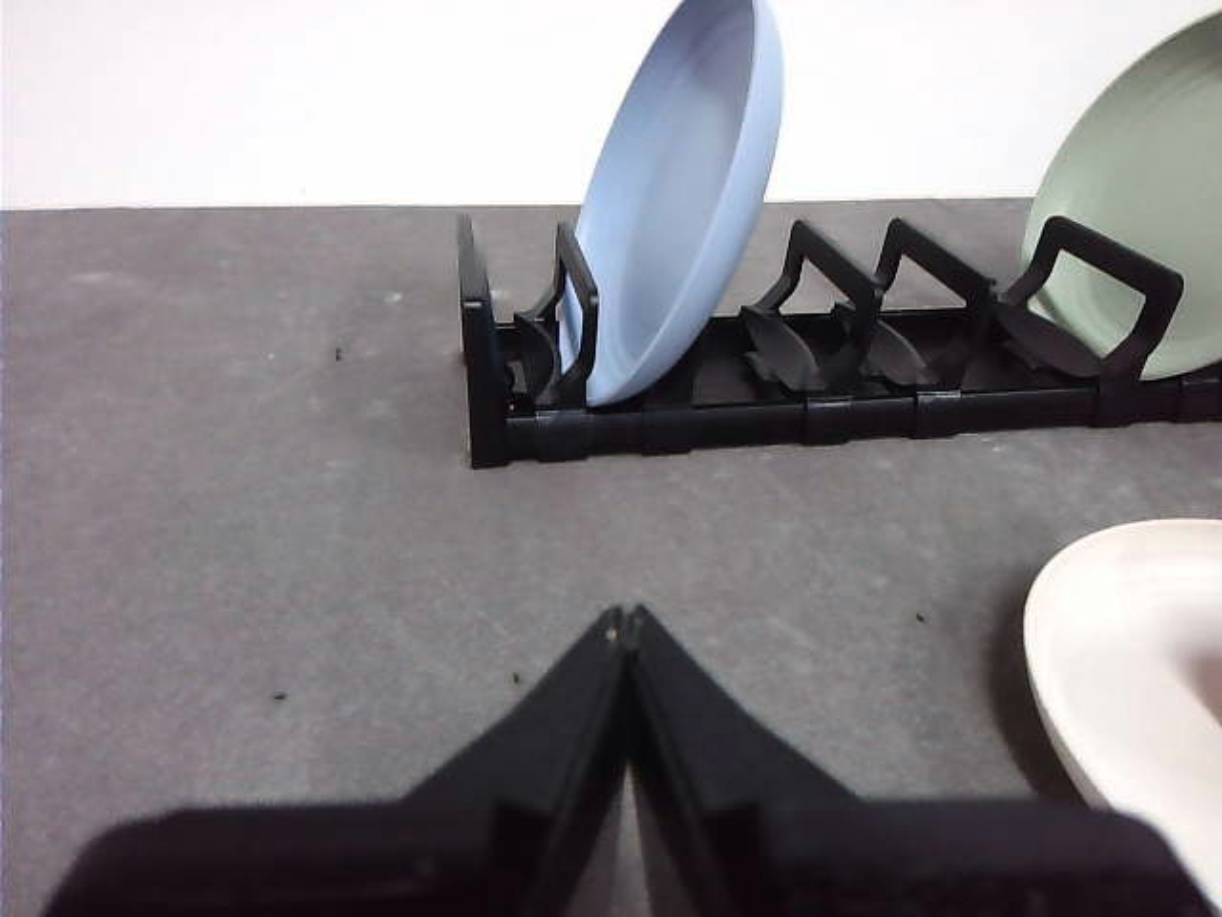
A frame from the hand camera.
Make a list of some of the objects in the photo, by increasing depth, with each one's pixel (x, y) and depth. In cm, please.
- white plate: [1123, 627], 29.5 cm
- white plate: [674, 197], 42.4 cm
- black dish rack: [820, 360], 47.4 cm
- light green plate: [1142, 167], 49.3 cm

